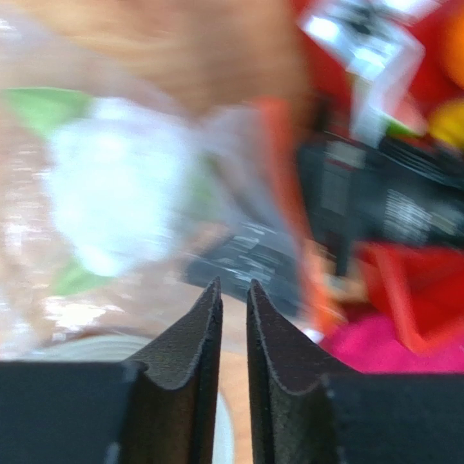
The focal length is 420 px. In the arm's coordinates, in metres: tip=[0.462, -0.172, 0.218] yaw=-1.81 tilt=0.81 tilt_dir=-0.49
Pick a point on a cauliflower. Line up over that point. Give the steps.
Cauliflower: pixel (109, 184)
Spot straight below the gripper: (175, 234)
Offset right in the picture ≈ -0.050 m
Offset up in the picture ≈ 0.040 m
Picture right, in the arm's axes = (cos(yaw), sin(yaw)) = (cos(-1.81), sin(-1.81)) = (-0.237, -0.972)
Picture up, in the arm's axes = (-sin(yaw), cos(yaw)) = (0.972, -0.237)
Move = offset right × picture right + offset up × picture up = -0.050 × (-0.237, -0.972) + 0.040 × (0.972, -0.237) = (0.051, 0.039) m
Goal = tip + move = (0.462, -0.172) + (0.051, 0.039) = (0.513, -0.133) m
Length of the move = √(0.051² + 0.039²) = 0.064 m
Lined up to begin with (within 0.02 m)? 0.064 ≥ 0.02, so no
